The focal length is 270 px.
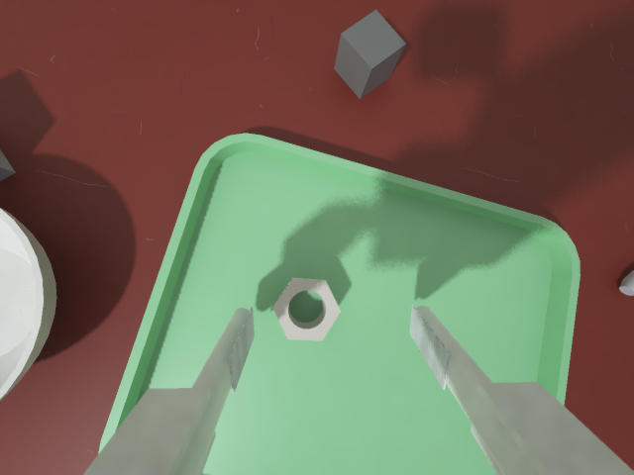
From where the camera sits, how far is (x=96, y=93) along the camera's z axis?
0.168 metres

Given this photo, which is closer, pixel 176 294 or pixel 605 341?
pixel 176 294

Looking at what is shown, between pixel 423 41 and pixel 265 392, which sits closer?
pixel 265 392

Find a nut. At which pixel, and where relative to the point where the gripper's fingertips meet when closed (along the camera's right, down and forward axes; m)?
[315, 326], offset (-0.009, 0.004, 0.003)

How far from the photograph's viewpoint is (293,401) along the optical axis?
0.504 feet

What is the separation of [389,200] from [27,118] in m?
0.231

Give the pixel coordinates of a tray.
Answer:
(374,278)

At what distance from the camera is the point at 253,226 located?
6.44 inches

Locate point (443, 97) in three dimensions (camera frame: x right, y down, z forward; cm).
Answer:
(9.0, -9.9, 18.8)

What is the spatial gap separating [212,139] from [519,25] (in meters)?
0.243

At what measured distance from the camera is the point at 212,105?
174 mm

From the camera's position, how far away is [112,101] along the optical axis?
169 millimetres

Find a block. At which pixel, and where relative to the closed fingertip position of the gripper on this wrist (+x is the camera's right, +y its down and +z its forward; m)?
(368, 53), offset (0.022, -0.152, 0.014)

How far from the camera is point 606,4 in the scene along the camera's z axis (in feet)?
0.690

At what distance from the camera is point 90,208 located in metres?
0.160

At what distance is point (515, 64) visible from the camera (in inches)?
7.74

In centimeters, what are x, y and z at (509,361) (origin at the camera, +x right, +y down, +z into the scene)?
(12.1, 7.8, 16.7)

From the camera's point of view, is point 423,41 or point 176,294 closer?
point 176,294

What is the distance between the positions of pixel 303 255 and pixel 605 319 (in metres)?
0.208

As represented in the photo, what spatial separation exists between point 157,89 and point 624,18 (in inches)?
14.08
